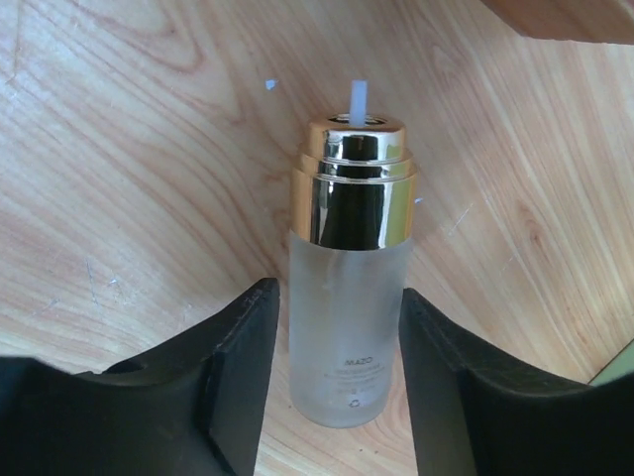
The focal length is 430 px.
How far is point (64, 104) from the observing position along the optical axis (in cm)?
11.4

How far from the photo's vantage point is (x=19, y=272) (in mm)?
130

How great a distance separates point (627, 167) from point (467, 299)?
0.09 meters

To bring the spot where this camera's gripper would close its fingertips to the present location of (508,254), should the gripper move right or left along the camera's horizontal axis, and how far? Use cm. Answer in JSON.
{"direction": "right", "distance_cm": 7.3}

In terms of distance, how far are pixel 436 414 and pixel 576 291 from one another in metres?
0.15

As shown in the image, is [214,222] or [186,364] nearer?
[186,364]

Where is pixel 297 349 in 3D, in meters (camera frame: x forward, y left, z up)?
(0.143, 0.006, -0.037)

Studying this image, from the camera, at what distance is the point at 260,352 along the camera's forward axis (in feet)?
0.40

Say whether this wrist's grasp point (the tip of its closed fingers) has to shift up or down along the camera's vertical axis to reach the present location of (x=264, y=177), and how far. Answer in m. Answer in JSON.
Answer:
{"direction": "up", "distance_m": 0.039}

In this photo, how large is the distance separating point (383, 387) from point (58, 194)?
0.12 m

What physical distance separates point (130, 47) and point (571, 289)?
7.92 inches

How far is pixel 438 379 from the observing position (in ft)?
0.28

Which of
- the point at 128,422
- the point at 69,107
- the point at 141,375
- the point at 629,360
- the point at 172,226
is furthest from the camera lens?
the point at 629,360

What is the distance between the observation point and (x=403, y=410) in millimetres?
200

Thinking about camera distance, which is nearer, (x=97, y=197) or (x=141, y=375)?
(x=141, y=375)

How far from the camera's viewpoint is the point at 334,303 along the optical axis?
12.7cm

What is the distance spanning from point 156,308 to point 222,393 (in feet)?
0.24

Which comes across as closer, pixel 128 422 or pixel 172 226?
pixel 128 422

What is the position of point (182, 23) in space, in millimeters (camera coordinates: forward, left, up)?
(113, 35, 56)

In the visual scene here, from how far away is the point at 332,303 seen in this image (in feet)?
0.42

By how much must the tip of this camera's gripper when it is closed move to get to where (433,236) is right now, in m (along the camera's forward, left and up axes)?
(0.013, -0.037, 0.021)

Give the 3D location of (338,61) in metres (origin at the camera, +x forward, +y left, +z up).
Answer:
(0.126, -0.006, 0.052)

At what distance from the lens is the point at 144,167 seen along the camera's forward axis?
126mm

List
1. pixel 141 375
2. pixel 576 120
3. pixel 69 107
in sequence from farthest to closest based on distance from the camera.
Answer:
pixel 576 120
pixel 69 107
pixel 141 375

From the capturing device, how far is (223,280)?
147 mm

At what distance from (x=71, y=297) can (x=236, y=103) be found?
3.12 inches

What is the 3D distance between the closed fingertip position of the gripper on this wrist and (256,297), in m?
0.03
